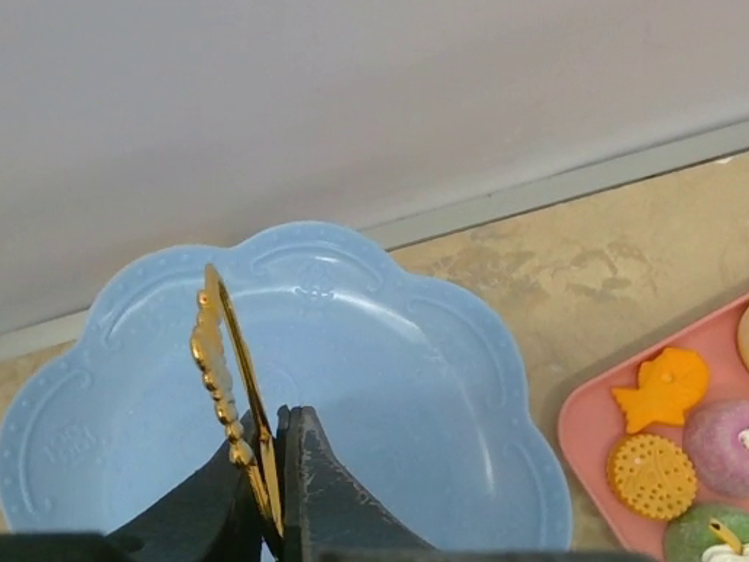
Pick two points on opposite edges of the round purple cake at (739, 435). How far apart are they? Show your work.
True size ≈ 5.3 cm
Edge pixels: (739, 401), (739, 497)
Size in the image = 497 - 401 = 96 px
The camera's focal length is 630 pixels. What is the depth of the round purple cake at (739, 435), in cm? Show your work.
Depth = focal length · true size / size in the image = 630 · 5.3 / 96 = 34.8 cm
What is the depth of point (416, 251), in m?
0.43
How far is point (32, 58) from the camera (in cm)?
26.4
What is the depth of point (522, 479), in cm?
17.9
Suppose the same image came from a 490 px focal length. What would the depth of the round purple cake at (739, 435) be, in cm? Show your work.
Depth = focal length · true size / size in the image = 490 · 5.3 / 96 = 27.1 cm
